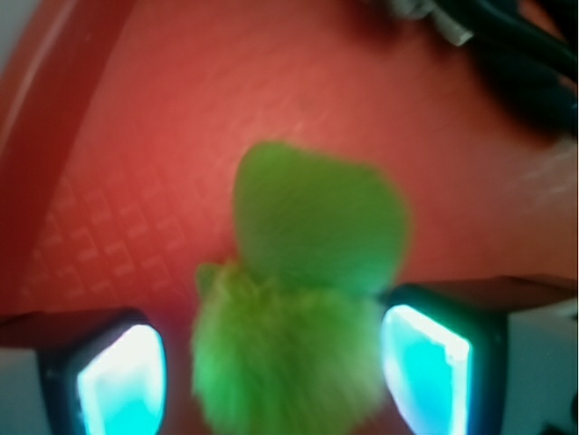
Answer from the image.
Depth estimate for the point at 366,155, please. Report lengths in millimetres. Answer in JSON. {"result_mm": 84}
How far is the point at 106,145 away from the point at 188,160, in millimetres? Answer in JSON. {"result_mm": 24}
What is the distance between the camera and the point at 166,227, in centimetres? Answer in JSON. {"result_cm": 8.4}
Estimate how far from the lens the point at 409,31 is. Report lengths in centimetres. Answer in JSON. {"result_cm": 8.5}
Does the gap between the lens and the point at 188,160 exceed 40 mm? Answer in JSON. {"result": true}
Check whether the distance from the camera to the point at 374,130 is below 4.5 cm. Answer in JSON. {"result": false}
